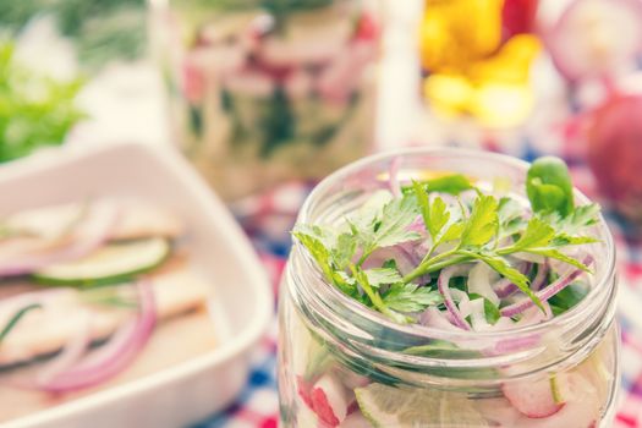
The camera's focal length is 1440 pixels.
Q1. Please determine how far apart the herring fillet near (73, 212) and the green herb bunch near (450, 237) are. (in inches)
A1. 10.0 inches.

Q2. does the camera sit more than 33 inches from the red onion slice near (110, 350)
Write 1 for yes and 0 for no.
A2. 0

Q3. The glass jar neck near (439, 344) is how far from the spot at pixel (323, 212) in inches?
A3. 2.9 inches.

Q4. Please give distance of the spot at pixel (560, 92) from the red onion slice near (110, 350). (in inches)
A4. 12.2 inches.

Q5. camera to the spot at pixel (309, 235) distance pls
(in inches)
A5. 15.9 inches.

